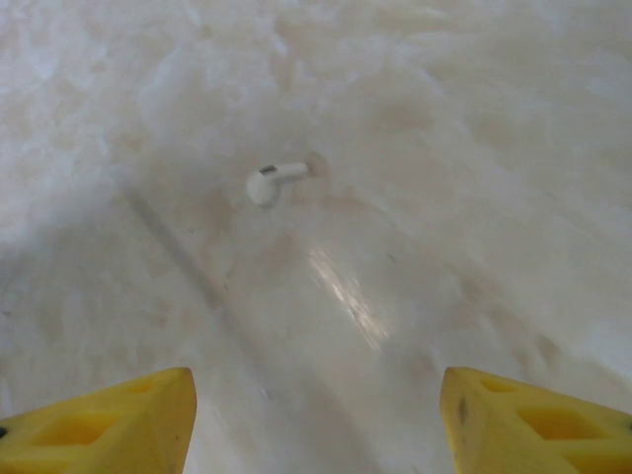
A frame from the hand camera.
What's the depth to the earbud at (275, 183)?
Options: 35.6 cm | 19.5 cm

19.5 cm

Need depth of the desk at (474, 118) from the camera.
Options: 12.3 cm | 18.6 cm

18.6 cm

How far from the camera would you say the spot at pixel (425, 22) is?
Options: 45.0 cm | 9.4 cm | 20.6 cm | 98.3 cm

20.6 cm

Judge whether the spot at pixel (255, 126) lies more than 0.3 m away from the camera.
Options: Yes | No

No

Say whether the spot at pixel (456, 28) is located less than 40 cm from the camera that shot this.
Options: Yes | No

Yes

